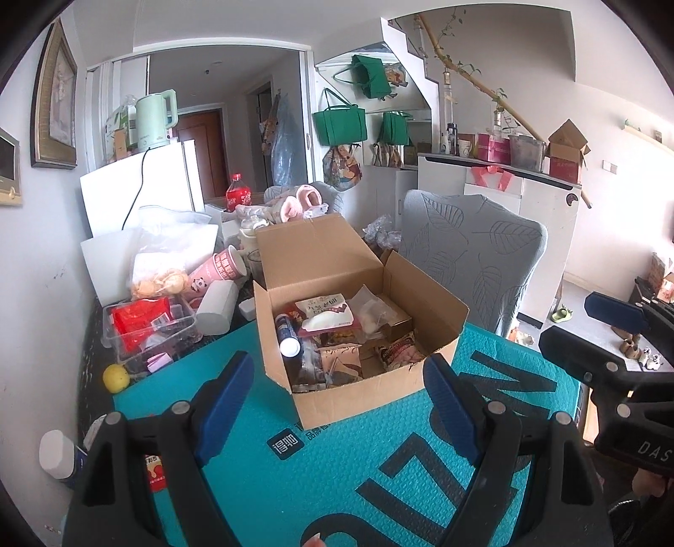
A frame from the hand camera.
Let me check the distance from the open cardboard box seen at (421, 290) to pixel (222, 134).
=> around 4001 millimeters
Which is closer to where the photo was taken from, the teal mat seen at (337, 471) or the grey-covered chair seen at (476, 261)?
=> the teal mat
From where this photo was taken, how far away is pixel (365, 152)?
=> around 2284 millimeters
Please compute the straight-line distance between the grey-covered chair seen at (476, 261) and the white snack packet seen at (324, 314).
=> around 449 millimeters
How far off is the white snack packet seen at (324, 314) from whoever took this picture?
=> around 416 millimeters
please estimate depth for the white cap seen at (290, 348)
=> around 348 millimeters
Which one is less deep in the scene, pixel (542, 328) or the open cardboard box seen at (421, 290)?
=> the open cardboard box seen at (421, 290)
